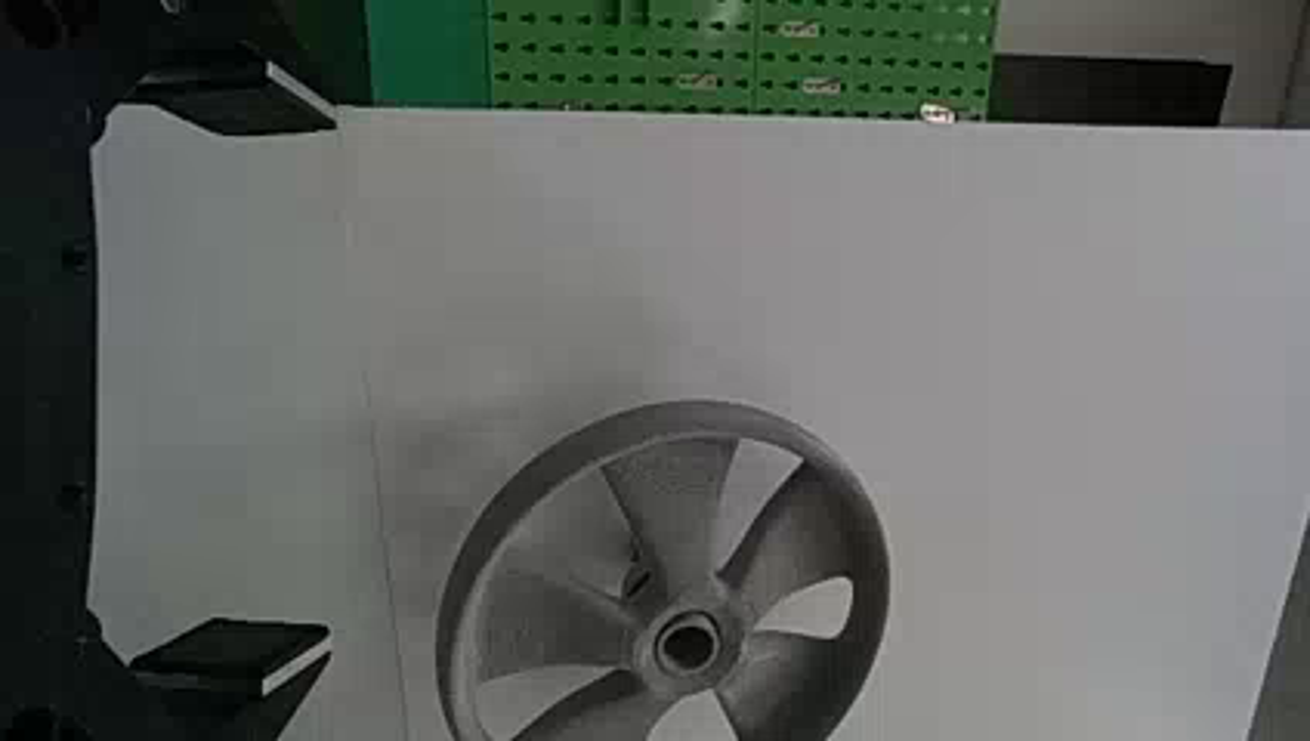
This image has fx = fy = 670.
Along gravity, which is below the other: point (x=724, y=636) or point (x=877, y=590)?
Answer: Point (x=877, y=590)
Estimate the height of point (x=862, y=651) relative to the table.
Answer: 7.7 centimetres
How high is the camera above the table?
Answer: 44.7 centimetres
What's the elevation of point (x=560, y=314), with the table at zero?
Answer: 0.0 centimetres
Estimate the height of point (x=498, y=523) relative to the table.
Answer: 12.3 centimetres
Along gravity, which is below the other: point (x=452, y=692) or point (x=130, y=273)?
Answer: Point (x=130, y=273)
